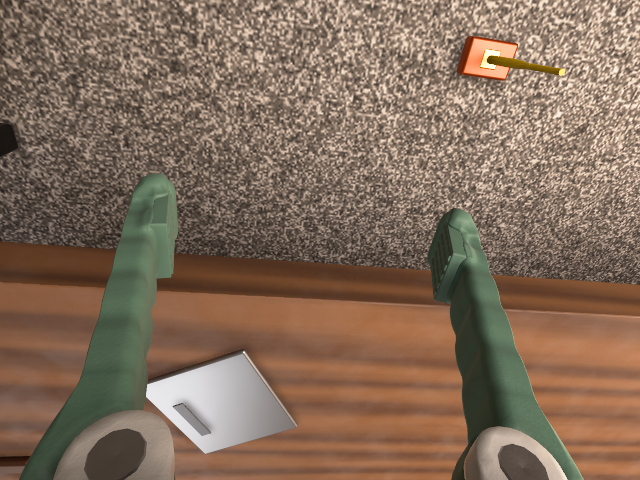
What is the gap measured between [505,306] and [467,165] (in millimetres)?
857

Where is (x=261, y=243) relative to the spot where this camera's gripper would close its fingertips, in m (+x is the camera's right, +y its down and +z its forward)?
(-0.191, 0.021, 1.016)

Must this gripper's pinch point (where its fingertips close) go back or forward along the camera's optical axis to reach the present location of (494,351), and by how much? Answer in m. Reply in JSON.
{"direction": "back", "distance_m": 0.075}

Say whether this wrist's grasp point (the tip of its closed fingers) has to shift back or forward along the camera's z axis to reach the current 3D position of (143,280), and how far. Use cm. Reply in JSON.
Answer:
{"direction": "back", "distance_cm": 6.9}

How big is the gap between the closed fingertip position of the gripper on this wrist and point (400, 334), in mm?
221

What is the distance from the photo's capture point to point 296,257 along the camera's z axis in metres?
1.233

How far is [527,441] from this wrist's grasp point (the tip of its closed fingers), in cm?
12.4

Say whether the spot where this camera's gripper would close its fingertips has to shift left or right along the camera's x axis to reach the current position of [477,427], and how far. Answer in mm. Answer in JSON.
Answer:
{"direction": "right", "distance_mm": 46}

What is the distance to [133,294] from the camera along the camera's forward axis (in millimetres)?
100

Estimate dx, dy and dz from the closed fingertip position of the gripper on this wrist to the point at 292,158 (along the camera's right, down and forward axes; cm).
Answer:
(-7.6, -23.0, 87.4)

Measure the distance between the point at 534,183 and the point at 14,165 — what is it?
5.115 feet

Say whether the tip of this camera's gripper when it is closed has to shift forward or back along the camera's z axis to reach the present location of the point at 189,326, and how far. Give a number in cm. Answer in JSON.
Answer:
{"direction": "forward", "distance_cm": 14.9}

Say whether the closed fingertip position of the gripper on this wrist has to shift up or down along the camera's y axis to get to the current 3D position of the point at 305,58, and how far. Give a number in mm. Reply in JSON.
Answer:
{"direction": "up", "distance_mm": 457}

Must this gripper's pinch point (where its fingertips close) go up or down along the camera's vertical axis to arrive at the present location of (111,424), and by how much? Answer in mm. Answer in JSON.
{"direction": "down", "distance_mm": 44}

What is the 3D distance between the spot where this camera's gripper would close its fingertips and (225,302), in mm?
171

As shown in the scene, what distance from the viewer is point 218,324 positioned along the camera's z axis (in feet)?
1.071

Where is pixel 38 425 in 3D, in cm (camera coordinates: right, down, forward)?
(-30.0, 19.8, 38.0)

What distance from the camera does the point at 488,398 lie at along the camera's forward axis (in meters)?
0.091

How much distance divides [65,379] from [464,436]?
464mm

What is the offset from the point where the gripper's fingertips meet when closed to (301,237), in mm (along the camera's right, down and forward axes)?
(-57, 1, 1017)
